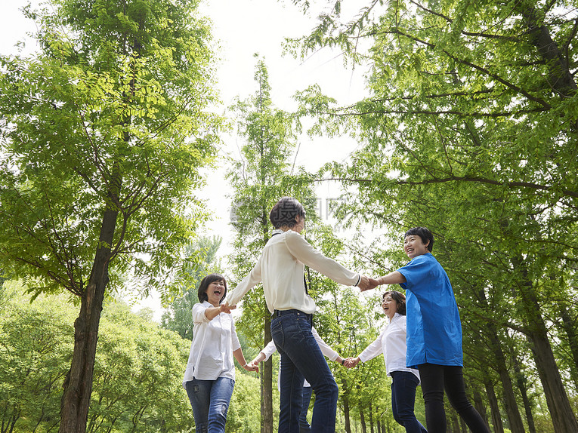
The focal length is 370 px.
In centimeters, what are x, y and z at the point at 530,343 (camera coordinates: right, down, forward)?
(660, 348, 1008)

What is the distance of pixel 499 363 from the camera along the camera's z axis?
9.31 metres

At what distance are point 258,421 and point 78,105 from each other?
26729 millimetres

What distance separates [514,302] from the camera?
782 centimetres

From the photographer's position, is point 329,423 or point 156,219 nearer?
point 329,423

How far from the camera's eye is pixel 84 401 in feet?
17.8

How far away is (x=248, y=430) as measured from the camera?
23.7 meters

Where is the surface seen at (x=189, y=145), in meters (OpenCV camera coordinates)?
(-1.76, -1.24, 6.51)

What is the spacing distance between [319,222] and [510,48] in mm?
9287

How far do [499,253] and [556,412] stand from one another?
3.40 metres

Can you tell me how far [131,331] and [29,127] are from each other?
740 inches

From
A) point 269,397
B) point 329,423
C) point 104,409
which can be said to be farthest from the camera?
point 104,409

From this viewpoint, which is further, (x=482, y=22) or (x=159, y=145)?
(x=159, y=145)

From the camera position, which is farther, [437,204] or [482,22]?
[437,204]

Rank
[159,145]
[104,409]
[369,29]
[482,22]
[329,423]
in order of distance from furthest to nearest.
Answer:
[104,409] > [159,145] > [482,22] > [369,29] > [329,423]

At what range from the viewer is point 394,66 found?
4670 mm

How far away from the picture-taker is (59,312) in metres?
17.5

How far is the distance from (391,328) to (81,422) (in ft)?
15.2

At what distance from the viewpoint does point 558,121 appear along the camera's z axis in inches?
141

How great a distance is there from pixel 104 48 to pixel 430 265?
21.4 ft

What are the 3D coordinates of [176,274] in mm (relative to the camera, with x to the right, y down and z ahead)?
(-2212, 1152, 7243)

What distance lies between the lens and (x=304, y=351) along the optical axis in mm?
2533

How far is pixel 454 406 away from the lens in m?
3.00
